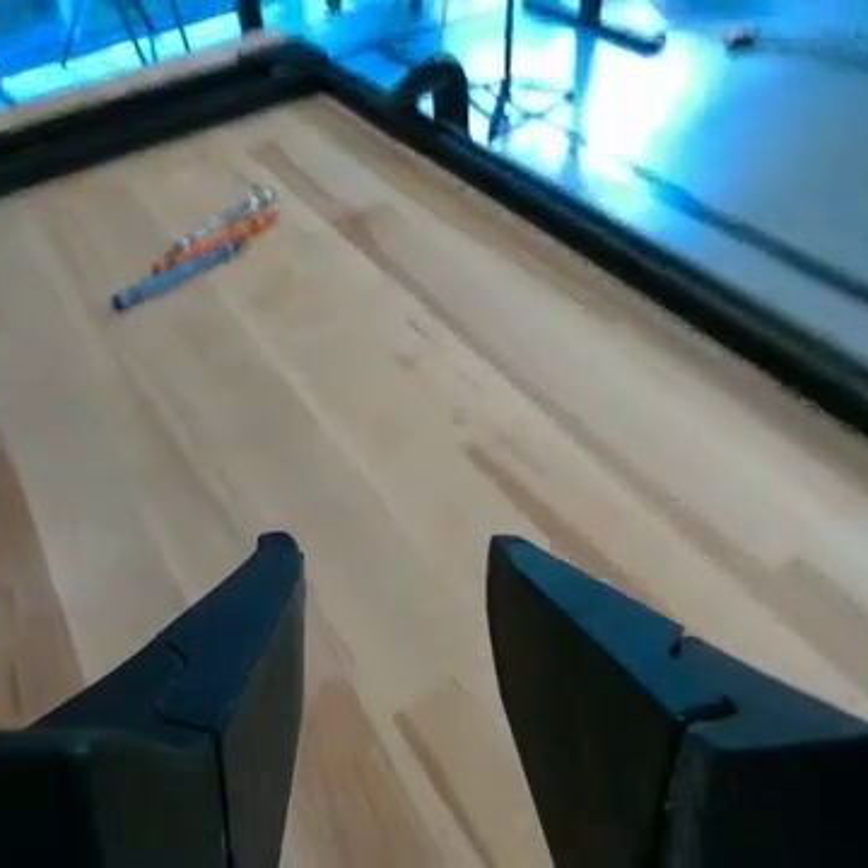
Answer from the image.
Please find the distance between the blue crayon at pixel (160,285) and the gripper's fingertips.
0.387 meters

